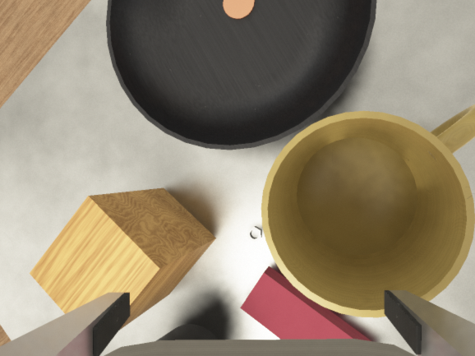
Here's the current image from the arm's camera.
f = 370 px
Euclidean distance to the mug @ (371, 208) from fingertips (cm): 13
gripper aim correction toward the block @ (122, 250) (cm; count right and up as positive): (-7, 1)
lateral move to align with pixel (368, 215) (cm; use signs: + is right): 8
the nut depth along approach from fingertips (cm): 12
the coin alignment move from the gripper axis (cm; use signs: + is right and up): (-1, 17)
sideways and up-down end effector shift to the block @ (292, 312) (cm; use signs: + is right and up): (2, -5)
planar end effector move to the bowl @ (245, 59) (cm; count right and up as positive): (-1, 13)
